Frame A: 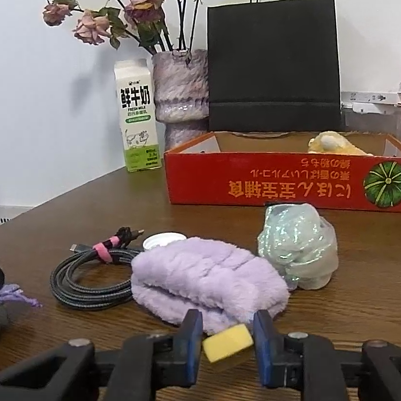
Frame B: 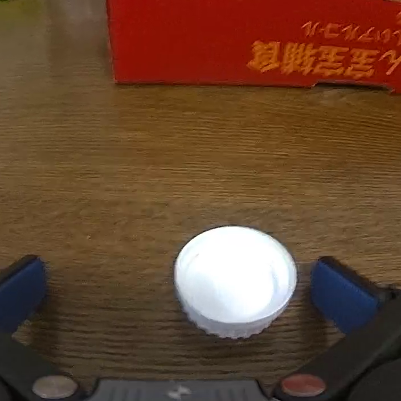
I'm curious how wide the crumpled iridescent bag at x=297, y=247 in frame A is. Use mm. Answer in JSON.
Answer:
{"value_mm": 62}
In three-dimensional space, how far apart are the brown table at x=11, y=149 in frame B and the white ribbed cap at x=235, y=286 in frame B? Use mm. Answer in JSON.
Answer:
{"value_mm": 151}
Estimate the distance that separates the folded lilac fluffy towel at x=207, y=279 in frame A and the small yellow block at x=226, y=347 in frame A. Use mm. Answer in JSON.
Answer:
{"value_mm": 105}
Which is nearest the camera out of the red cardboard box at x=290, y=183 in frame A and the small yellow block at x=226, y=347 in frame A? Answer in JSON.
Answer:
{"value": "small yellow block"}
